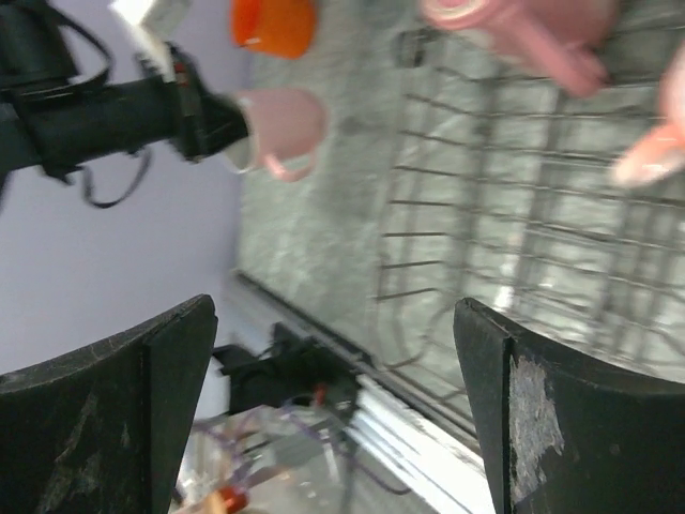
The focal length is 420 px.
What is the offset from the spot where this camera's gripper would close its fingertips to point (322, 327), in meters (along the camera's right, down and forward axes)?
(-0.036, 0.086, 0.441)

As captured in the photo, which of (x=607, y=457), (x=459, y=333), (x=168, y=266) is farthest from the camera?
(x=168, y=266)

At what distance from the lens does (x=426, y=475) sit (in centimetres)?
46.4

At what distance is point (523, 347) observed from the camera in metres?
0.092

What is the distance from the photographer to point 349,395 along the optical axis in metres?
0.538

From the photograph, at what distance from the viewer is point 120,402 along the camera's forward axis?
3.44 inches

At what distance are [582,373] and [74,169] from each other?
404 mm

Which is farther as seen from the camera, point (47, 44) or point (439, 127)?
point (439, 127)

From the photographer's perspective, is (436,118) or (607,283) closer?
(607,283)

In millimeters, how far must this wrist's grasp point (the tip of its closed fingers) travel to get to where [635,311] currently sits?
266

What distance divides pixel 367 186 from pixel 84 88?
29.7 cm

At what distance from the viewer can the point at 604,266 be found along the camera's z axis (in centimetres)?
32.1

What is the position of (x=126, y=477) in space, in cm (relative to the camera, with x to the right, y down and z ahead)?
(-4.8, 4.8, 9.0)

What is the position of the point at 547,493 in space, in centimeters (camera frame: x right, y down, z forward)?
(3.8, 4.6, 8.0)

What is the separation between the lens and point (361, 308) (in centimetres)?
53.0

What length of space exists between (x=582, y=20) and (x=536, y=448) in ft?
0.993

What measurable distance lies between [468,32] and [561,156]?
0.134 meters

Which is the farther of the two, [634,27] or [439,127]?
[439,127]

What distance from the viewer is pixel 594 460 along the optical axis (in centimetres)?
6.4

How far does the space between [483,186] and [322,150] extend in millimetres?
250

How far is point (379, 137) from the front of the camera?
489mm

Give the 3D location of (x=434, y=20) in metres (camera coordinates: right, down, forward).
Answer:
(0.056, -0.156, 0.279)

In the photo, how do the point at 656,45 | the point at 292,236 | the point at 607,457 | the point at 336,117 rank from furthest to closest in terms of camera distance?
the point at 292,236 → the point at 336,117 → the point at 656,45 → the point at 607,457

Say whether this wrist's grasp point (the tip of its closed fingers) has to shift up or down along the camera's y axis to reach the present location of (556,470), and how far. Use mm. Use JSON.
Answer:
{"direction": "down", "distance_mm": 22}

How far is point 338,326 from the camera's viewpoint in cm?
56.5

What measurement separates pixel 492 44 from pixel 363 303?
32.7 centimetres

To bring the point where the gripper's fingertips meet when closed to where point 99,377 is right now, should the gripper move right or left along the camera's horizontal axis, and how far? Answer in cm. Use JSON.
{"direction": "left", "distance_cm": 4.5}
